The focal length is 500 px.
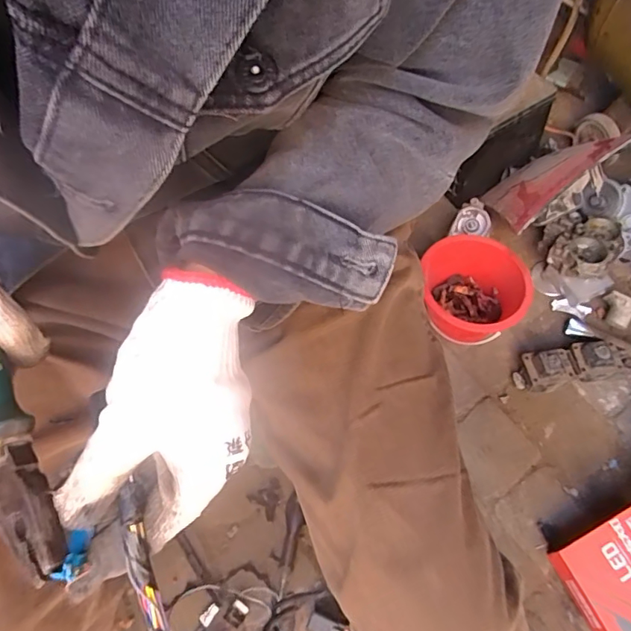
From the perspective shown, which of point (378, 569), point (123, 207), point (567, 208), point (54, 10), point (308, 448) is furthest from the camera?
point (567, 208)

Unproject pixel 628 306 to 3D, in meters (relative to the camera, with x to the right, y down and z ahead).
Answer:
(0.552, -0.017, 0.835)

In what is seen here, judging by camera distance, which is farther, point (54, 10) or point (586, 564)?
point (586, 564)

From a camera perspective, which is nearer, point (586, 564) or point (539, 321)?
point (586, 564)

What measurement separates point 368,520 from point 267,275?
0.666 ft

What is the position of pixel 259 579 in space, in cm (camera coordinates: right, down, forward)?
(-7.1, 35.8, 73.5)

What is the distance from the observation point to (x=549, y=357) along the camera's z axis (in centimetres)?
79.3

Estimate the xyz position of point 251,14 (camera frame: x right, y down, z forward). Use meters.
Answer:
(-0.020, -0.095, 0.152)

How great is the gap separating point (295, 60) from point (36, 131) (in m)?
0.099

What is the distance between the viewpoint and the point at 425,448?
0.389 metres

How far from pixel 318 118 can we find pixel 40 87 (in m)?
0.160

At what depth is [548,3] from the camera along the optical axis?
230mm

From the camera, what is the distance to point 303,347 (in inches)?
16.73

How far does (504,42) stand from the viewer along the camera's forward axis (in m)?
0.247

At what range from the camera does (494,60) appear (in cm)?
25.6

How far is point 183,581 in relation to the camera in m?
0.745

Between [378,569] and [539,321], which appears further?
[539,321]

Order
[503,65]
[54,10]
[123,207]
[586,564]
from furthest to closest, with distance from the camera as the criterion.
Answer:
1. [586,564]
2. [503,65]
3. [123,207]
4. [54,10]

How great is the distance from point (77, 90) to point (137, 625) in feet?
2.490

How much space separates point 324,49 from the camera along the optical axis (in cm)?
19.7

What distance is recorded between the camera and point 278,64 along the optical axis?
0.653 feet

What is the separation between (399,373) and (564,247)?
0.587 metres

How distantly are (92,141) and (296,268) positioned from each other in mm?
121
